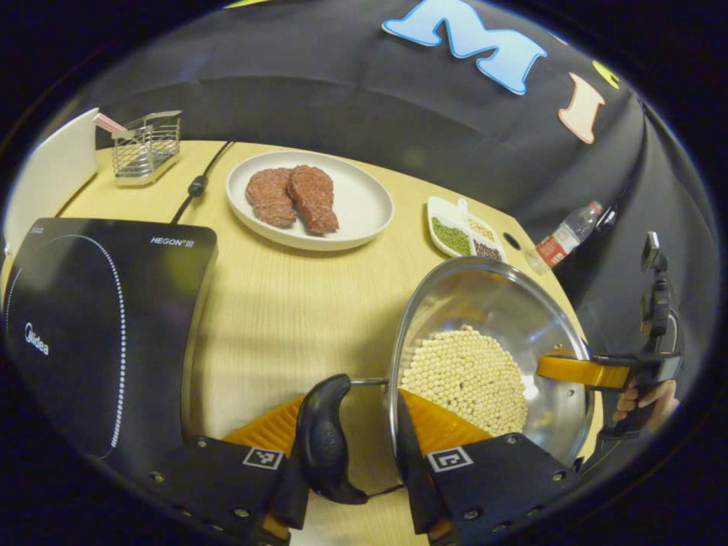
### Quick one: the steel pot at (481, 304) or the white plate at (359, 205), which is farther out from the camera?
I think the white plate.

### Quick one: the spot at pixel (481, 248) or the spot at pixel (309, 299), which is farther out from the camera?
I think the spot at pixel (481, 248).

### Quick one: the spot at pixel (453, 117) or the spot at pixel (350, 439), which is farther out from the camera?
I think the spot at pixel (453, 117).

### Quick one: the spot at pixel (527, 308) or the spot at pixel (246, 435), which is farther out from the camera?
I think the spot at pixel (527, 308).

### What is the Euclidean distance between the spot at pixel (350, 439) and the steel pot at (481, 304)?
Around 194 millimeters, point to point.

### Tell me how far into the scene the spot at pixel (232, 292) sits, measured from the camera.
Depth: 181 millimeters.

### I need the actual distance from the white plate at (359, 205) to the spot at pixel (246, 435), not the on-screen one.
It comes to 309 millimeters.

### Between the spot at pixel (309, 299) and the spot at pixel (453, 117), what's the distance?
I get 522 millimeters.

